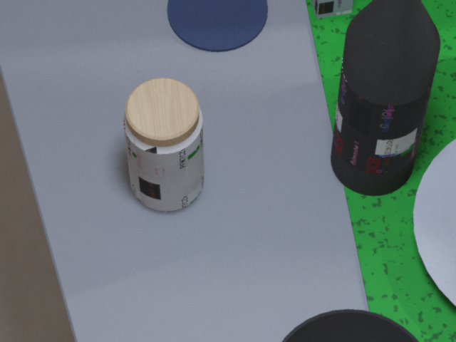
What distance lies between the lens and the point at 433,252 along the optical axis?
4.024ft

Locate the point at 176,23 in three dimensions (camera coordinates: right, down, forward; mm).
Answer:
(-50, -141, 1368)

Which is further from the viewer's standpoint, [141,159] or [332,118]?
[332,118]

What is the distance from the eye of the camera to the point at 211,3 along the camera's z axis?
54.34 inches

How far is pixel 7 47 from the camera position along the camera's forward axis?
1359 millimetres

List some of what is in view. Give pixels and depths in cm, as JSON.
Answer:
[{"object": "jar", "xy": [164, 144], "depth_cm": 117.0}]

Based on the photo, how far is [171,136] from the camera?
116.4cm

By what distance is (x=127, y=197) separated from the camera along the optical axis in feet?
4.19

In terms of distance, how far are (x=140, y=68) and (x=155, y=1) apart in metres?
0.08

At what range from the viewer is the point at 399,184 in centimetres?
127.1

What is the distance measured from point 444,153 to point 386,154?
84mm

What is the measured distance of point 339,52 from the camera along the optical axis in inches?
53.28

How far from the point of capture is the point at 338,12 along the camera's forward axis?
1.37m

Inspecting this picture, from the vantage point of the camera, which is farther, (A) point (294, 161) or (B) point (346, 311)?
(A) point (294, 161)

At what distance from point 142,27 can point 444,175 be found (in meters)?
0.33

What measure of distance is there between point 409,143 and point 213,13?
0.27 metres

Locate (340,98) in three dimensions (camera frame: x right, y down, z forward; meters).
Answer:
(0.094, -0.061, 1.192)

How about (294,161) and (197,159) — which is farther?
(294,161)
